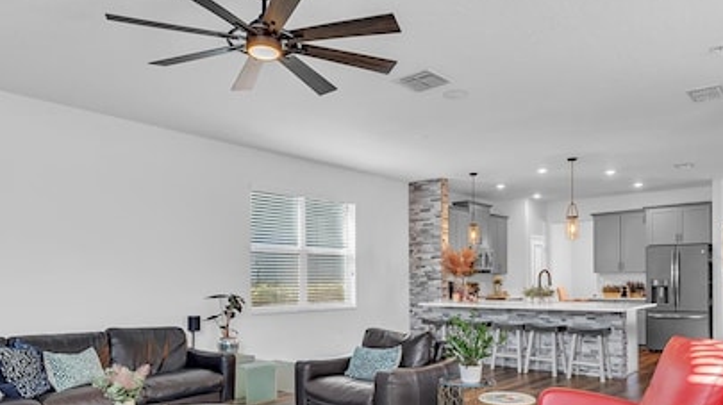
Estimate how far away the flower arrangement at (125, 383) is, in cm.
319.0
